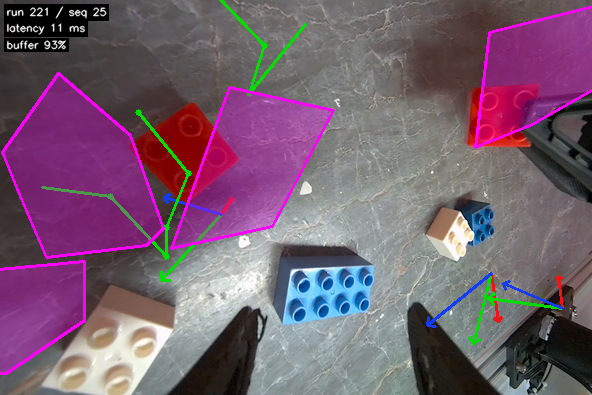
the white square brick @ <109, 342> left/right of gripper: Left
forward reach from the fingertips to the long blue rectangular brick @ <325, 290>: 0.04 metres
